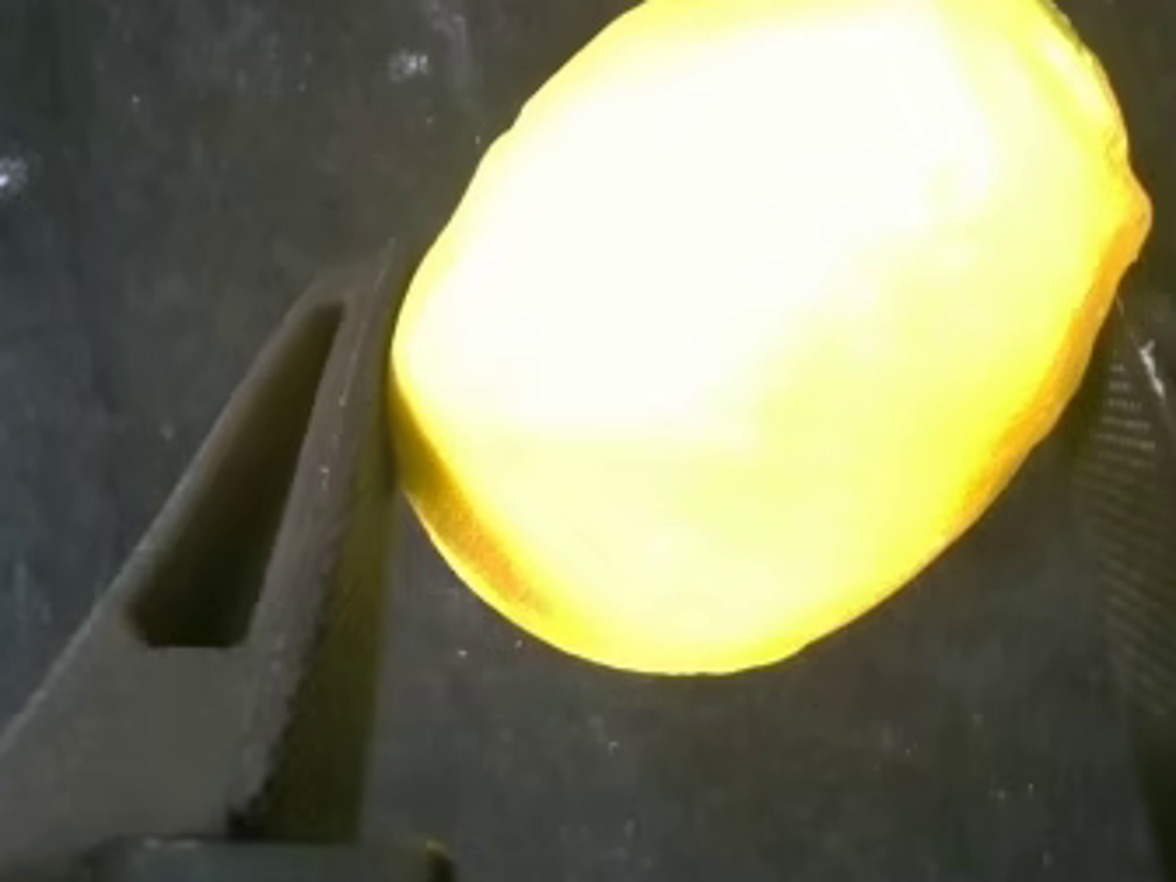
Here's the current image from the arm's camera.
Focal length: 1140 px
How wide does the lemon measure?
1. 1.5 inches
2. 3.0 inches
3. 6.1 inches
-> 2
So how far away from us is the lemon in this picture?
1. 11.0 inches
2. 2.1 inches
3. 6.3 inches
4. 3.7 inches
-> 4
